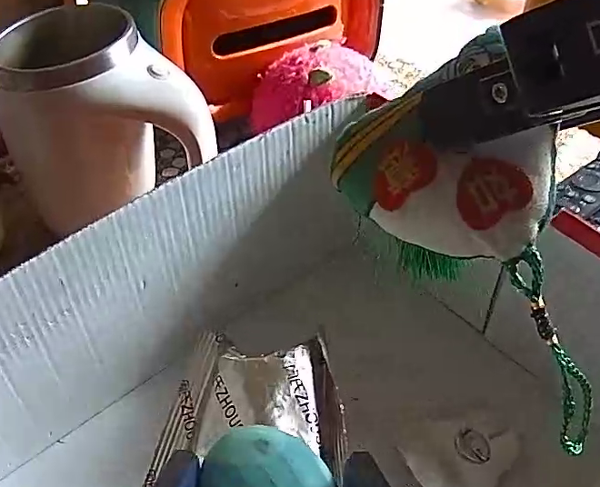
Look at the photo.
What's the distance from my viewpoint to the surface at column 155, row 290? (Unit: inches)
approx. 12.4 inches
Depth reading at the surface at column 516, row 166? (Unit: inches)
approx. 6.9 inches
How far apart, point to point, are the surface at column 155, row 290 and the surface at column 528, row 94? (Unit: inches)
approx. 9.1 inches
